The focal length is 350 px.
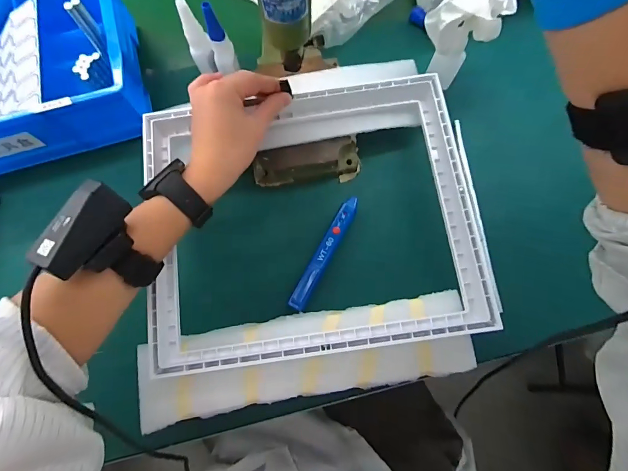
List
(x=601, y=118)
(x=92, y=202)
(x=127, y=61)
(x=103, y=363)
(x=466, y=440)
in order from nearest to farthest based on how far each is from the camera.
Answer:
(x=601, y=118), (x=92, y=202), (x=103, y=363), (x=127, y=61), (x=466, y=440)

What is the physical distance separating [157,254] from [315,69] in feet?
0.922

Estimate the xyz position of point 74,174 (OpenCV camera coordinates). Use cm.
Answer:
(-32.1, -8.1, 46.7)

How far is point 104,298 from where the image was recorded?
27.3 cm

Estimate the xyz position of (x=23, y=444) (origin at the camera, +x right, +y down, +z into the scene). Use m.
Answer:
(-0.178, 0.128, 0.214)

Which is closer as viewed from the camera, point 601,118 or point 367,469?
point 601,118

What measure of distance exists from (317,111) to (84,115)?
0.830 ft

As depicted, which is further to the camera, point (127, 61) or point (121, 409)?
point (127, 61)

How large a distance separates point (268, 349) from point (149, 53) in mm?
733

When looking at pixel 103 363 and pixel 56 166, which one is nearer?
pixel 103 363

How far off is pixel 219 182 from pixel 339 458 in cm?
39.0

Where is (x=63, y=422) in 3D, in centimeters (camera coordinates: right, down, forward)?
(-16.9, 12.6, 23.6)

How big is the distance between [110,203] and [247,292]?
18.1 cm

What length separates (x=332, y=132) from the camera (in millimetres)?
397

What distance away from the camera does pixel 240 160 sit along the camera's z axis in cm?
33.8

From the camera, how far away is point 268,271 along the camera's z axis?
1.330 ft

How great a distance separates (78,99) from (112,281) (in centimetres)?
20.8

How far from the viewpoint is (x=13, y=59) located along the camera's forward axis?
40.6cm

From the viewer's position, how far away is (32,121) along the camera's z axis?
1.208 ft

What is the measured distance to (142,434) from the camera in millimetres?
329

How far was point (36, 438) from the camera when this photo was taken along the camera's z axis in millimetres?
220

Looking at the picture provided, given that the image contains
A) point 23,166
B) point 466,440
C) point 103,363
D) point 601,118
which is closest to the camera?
point 601,118

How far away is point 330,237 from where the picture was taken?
39.2 centimetres
